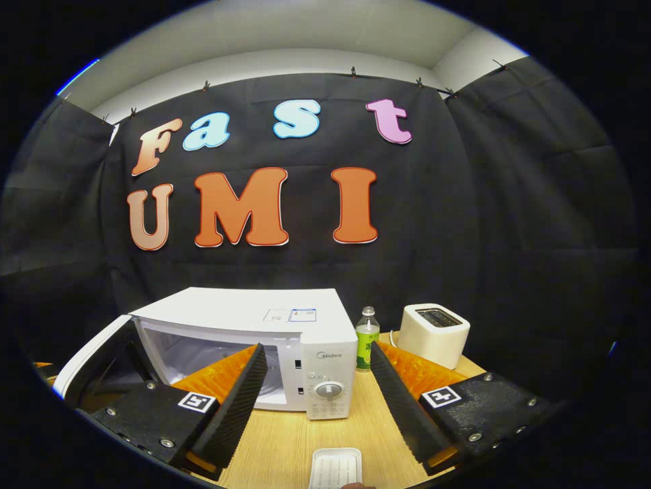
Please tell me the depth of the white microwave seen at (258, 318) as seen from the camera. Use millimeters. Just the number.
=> 334
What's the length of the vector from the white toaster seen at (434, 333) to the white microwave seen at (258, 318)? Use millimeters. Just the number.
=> 378
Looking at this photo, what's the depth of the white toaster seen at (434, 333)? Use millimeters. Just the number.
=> 408
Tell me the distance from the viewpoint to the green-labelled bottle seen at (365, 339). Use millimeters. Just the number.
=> 482
